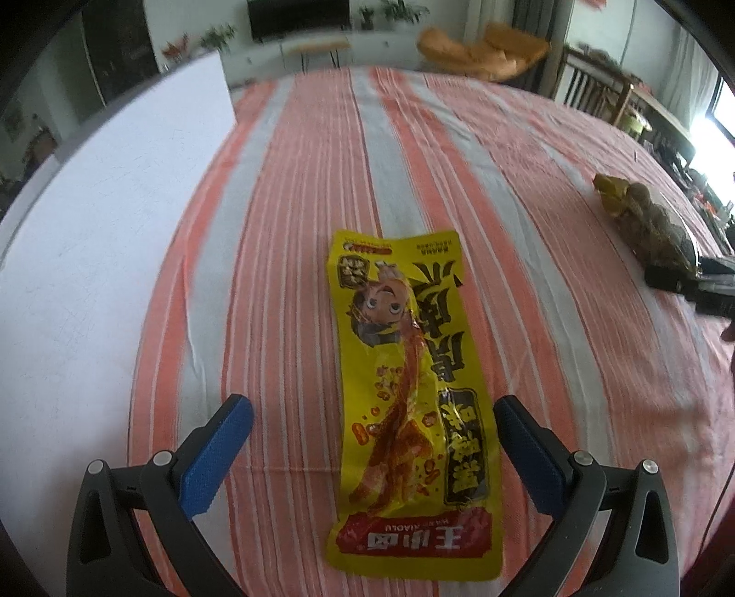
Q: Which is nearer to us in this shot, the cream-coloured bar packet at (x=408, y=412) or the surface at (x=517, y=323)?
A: There isn't a cream-coloured bar packet in this view.
Q: Give me the range from the camera to the surface at (x=137, y=402).
A: approx. 10.9cm
Q: quick check: the surface at (x=222, y=209) or the surface at (x=408, y=476) closer to cam?
A: the surface at (x=408, y=476)
Q: Find an orange-and-white striped tablecloth. Give the pixel, then the depth in centimeters.
A: (x=294, y=230), 16.0cm
